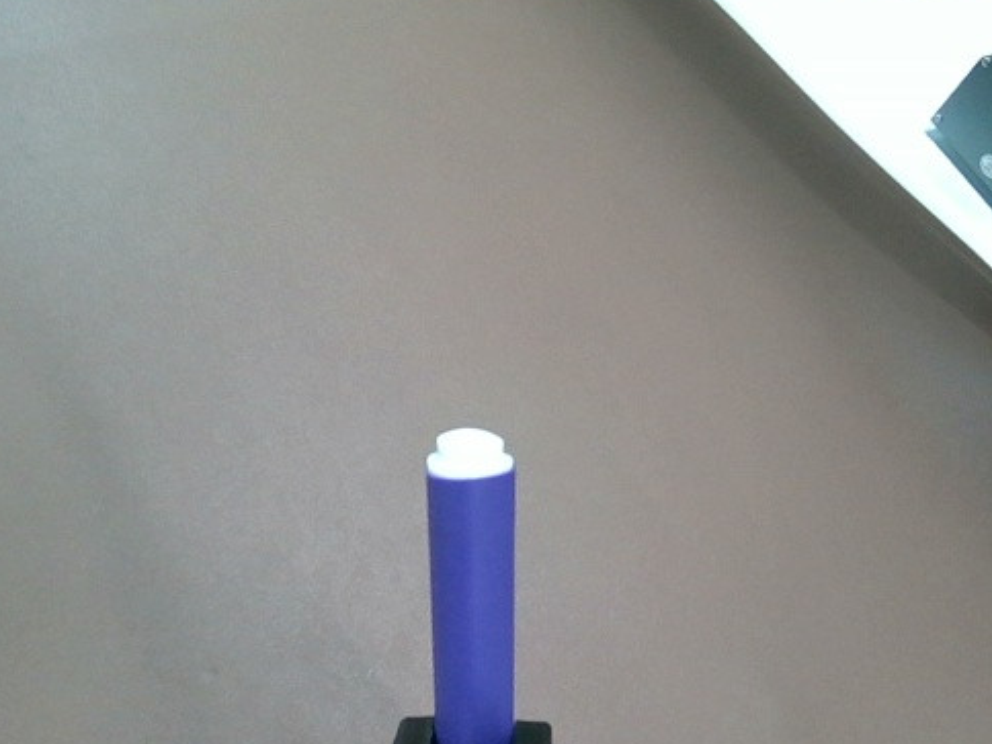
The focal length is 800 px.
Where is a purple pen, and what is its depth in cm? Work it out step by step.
Position in the image: (474, 646)
Edge pixels: (435, 690), (513, 690)
Span in the image = 513 − 435 = 78 px
Real span ≈ 1.4 cm
Depth = focal length × real span / span in the image = 800 × 1.4 / 78 = 14.4 cm
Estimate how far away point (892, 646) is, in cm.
34.6
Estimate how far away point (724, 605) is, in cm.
33.8
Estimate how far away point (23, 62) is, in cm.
38.4
